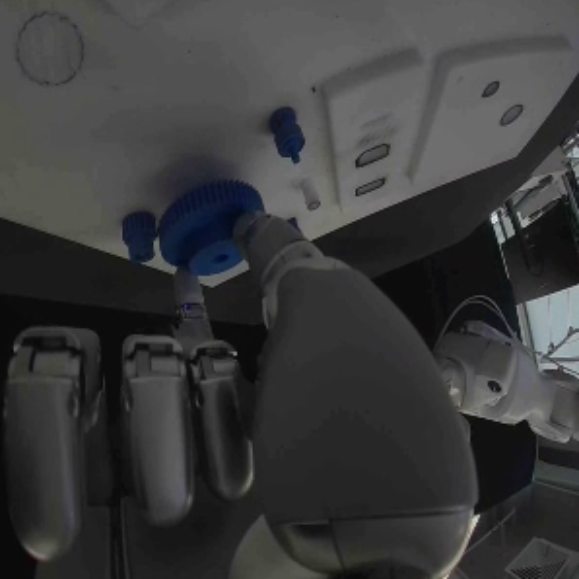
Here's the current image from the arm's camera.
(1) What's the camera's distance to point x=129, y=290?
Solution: Along the camera's viewing axis, point x=129, y=290 is 23.1 cm out.
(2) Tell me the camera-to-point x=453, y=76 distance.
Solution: Point x=453, y=76 lies at roughly 11.1 cm from the camera.
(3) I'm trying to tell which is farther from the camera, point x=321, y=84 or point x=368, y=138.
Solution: Between point x=368, y=138 and point x=321, y=84, the one that lies farther from the camera is point x=368, y=138.
